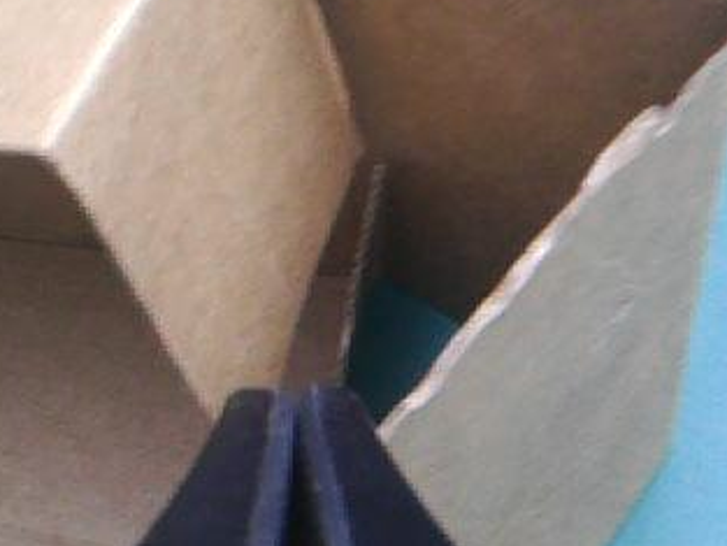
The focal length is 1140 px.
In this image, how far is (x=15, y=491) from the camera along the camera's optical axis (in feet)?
1.199

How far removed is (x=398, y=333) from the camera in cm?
37.2

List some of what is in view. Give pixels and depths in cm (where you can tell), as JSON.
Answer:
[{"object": "raised inner panel", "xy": [214, 131], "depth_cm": 23.2}, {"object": "outer end wall", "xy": [584, 340]}]

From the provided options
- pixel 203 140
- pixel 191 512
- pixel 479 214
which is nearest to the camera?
pixel 191 512

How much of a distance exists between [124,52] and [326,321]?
0.609 feet

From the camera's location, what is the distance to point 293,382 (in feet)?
1.204

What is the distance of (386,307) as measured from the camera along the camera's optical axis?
1.233 feet

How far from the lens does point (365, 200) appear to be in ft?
1.072

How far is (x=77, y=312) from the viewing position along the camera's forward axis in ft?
1.260

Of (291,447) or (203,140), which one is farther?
(203,140)

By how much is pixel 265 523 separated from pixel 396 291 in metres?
0.286

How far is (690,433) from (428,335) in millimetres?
81

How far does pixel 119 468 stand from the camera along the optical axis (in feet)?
1.190

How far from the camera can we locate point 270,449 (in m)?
0.104

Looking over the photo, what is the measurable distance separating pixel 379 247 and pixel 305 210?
62 mm

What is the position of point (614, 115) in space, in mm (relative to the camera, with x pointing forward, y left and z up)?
(244, -52, 33)

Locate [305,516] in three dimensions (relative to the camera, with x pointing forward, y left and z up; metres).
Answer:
(0.101, 0.005, -0.021)

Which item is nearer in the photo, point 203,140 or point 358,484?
point 358,484
